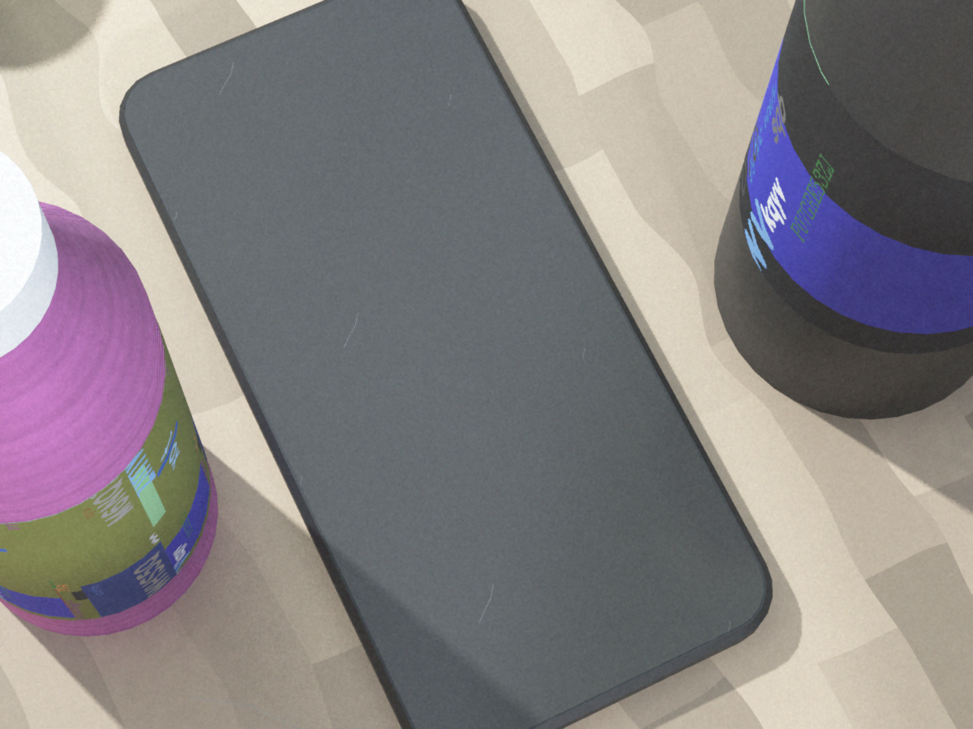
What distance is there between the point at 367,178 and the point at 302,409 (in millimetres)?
51

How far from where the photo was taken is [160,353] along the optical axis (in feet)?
1.091

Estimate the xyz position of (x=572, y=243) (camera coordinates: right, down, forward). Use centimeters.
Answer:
(1.7, -2.4, 43.0)

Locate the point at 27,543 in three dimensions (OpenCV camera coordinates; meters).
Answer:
(-0.074, 0.029, 0.342)

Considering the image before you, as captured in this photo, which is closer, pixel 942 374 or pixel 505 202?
pixel 942 374

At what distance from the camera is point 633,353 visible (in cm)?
42.3

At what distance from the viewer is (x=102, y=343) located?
311 mm

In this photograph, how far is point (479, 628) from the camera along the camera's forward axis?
0.404 m

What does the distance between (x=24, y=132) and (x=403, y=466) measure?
0.110 meters

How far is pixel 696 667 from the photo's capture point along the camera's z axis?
0.411 m

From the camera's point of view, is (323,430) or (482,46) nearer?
(323,430)

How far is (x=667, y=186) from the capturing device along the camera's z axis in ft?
1.455

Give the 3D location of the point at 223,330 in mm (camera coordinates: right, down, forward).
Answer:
(-52, -7, 423)

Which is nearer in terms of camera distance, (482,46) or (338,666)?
(338,666)

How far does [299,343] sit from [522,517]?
0.056 m

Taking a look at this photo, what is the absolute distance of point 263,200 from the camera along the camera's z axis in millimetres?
432

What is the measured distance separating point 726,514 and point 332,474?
0.252ft

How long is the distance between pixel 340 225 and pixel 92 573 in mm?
98

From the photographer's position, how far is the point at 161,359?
0.334 metres

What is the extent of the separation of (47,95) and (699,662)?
179mm

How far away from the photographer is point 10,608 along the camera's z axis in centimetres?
40.8
